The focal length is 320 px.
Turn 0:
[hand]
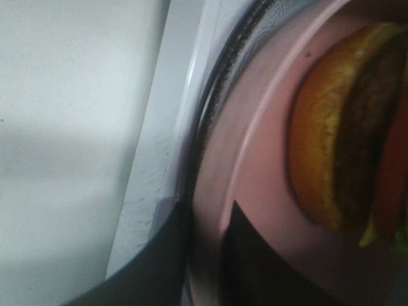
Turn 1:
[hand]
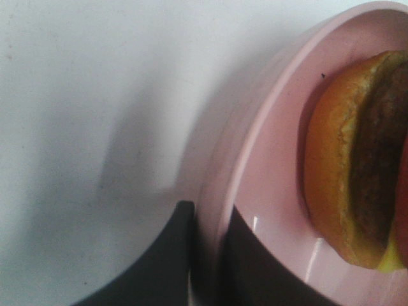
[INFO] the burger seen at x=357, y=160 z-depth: 12.0 cm
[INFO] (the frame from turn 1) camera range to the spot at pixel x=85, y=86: 11.6 cm
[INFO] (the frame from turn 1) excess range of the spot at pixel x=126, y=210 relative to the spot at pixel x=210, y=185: 2.7 cm
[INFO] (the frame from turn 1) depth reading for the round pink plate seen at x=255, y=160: 12.5 cm
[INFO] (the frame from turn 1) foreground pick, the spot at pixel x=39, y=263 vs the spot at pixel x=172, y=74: The spot at pixel x=39, y=263
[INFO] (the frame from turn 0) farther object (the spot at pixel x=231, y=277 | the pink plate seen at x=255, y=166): The pink plate seen at x=255, y=166
